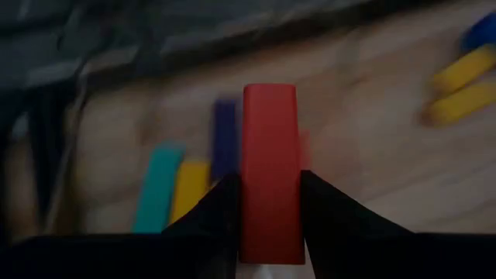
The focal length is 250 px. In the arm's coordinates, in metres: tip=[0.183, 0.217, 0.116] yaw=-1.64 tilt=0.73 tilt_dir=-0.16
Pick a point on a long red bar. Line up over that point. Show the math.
Long red bar: at (270, 147)
Spot straight below the gripper: (272, 185)
Offset right in the image ≈ -0.003 m
Offset up in the image ≈ 0.013 m
Image right, in the arm's axes = (cos(yaw), sin(yaw)) = (cos(-1.64), sin(-1.64)) = (-0.069, -0.998)
Image up, in the arm's axes = (-sin(yaw), cos(yaw)) = (0.998, -0.069)
Move = offset right × image right + offset up × image up = -0.003 × (-0.069, -0.998) + 0.013 × (0.998, -0.069) = (0.013, 0.002) m
Goal = tip + move = (0.183, 0.217) + (0.013, 0.002) = (0.196, 0.219) m
Length of the move = √(0.013² + 0.002²) = 0.013 m
Already lined up (within 0.02 m)? 0.013 < 0.02, so yes
